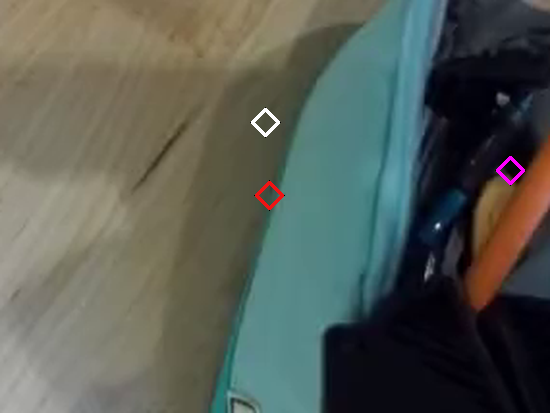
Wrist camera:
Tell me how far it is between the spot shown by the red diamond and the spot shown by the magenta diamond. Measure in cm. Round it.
9
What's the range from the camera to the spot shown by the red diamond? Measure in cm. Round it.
27
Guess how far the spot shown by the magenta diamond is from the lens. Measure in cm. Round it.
26
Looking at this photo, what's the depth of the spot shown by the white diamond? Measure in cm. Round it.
27
